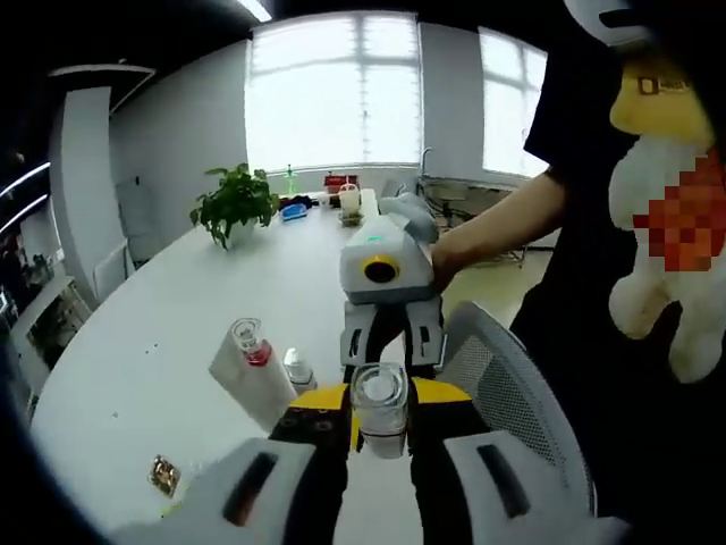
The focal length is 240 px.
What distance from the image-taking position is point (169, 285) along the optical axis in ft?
2.128

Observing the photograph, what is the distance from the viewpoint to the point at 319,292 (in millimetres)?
610

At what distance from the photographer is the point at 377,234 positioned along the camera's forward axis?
179 mm

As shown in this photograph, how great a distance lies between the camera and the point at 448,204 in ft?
7.011

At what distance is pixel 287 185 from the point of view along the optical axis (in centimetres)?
221.6

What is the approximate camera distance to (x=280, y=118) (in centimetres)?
192.5

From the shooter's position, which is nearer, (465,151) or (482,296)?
(482,296)

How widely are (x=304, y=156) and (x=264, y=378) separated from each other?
2.337 m

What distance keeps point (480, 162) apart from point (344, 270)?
256.6 centimetres

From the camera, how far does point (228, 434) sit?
0.265m

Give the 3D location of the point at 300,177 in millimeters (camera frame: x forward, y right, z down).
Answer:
(2212, -683, -939)

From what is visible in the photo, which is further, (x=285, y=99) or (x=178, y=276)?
(x=285, y=99)

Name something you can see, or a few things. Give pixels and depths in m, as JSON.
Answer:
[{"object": "white table", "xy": [170, 329], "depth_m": 0.458}, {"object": "tube", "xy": [252, 386], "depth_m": 0.234}]

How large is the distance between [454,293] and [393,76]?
2154 millimetres

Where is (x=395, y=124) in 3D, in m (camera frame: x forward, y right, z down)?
(2.027, 0.269, -1.441)

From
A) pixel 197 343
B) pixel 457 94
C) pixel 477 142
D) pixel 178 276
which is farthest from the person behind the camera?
pixel 477 142

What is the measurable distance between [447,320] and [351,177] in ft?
3.925

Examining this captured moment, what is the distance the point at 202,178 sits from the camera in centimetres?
205.6
